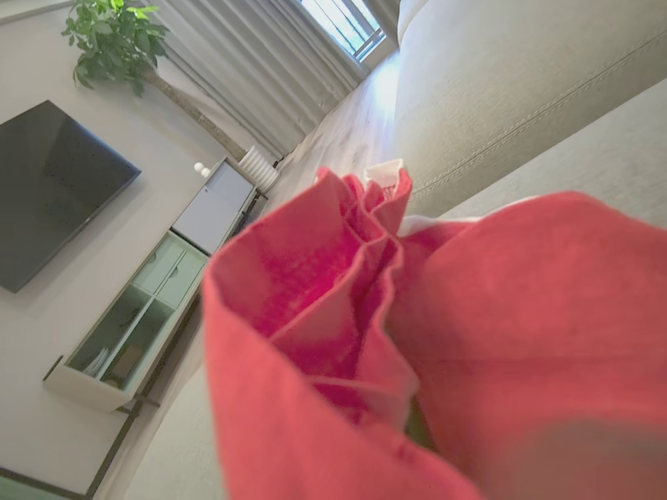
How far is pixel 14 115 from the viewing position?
222.7 centimetres

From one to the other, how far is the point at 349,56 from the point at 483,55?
3242mm

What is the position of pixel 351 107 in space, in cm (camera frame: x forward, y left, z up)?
(290.0, -15.5, 116.4)

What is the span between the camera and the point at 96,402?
1.714m

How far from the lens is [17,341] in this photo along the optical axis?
169.0 cm

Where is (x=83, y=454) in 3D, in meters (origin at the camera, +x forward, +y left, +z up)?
(1.637, 1.258, -1.024)

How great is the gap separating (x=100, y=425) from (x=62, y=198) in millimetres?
1353

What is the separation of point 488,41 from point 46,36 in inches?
138.53

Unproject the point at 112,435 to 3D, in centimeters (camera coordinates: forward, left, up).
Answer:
(175.1, 117.6, -98.5)

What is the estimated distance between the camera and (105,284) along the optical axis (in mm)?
2116

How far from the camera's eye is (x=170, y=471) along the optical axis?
349 millimetres

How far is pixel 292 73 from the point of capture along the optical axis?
346.9 centimetres

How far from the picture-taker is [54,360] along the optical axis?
1.751 meters

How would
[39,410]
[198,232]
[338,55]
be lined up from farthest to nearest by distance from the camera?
[338,55] > [198,232] > [39,410]

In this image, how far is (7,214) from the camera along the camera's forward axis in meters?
1.875

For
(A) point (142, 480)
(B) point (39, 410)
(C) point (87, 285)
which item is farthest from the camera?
(C) point (87, 285)

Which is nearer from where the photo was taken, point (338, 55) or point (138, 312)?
point (138, 312)

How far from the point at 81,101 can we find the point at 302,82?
6.151 ft

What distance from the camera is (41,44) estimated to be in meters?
2.619

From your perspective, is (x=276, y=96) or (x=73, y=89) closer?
(x=73, y=89)

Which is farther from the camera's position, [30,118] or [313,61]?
[313,61]

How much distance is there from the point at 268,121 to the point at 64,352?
2853 millimetres

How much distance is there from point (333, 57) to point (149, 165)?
1.919 meters
